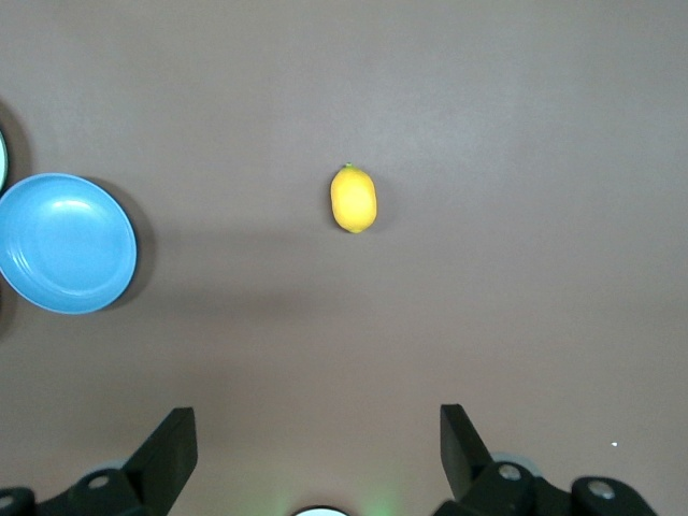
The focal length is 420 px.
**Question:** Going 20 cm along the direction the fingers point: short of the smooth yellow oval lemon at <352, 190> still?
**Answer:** yes

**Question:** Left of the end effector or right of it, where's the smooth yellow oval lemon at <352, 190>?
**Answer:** right

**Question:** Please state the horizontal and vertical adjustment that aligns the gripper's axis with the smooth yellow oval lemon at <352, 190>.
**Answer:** 2.1 cm to the right, then 10.4 cm up

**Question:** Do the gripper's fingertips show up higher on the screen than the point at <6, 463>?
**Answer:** yes

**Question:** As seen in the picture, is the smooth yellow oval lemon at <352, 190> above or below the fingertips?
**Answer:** above

